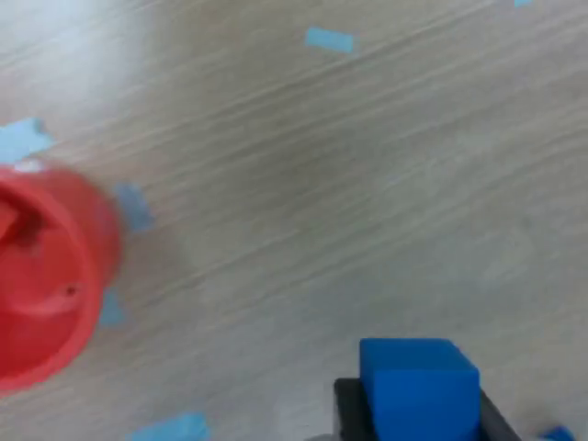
**Question:** Would you say the point at (312, 226) lies more than 48 centimetres from where the camera is? Answer in JSON.
**Answer:** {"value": false}

**Question:** Camera-to-point at (413, 26) range? [centimeters] Answer in JSON.
**Answer:** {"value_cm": 26.8}

**Question:** How far does the point at (300, 15) lie from the point of view of this shot? [centimeters] Answer in JSON.
**Answer:** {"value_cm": 26.3}

